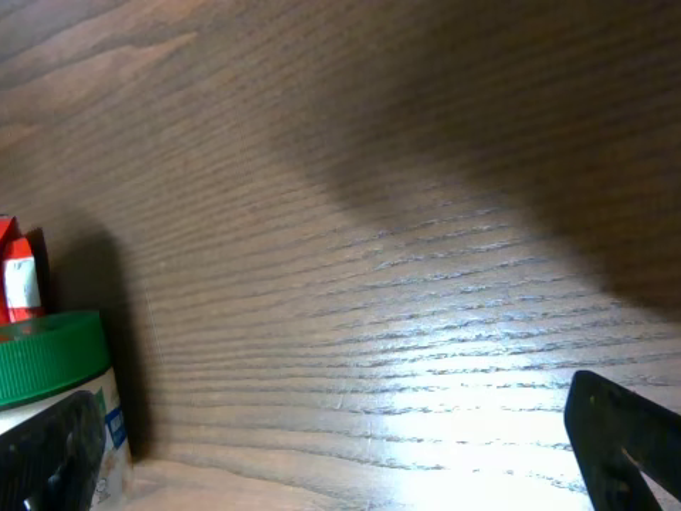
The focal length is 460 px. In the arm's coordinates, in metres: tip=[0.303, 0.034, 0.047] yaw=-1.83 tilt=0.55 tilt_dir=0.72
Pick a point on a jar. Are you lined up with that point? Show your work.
Jar: pixel (3, 371)
Going straight down, the gripper lands at: (408, 339)
Gap right in the image: about -0.136 m
Gap up in the image: about -0.019 m
Image right, in the arm's axes = (cos(yaw), sin(yaw)) = (cos(-1.83), sin(-1.83)) = (-0.256, -0.967)
Image up, in the arm's axes = (-sin(yaw), cos(yaw)) = (0.967, -0.256)
Move = gap right * image right + gap up * image up = -0.136 * (-0.256, -0.967) + (-0.019) * (0.967, -0.256) = (0.016, 0.136) m
Goal = tip + move = (0.303, 0.034) + (0.016, 0.136) = (0.319, 0.170) m
Length of the move = sqrt(0.016^2 + 0.136^2) = 0.137 m
Lined up (within 0.02 m)? 0.137 >= 0.02, so no
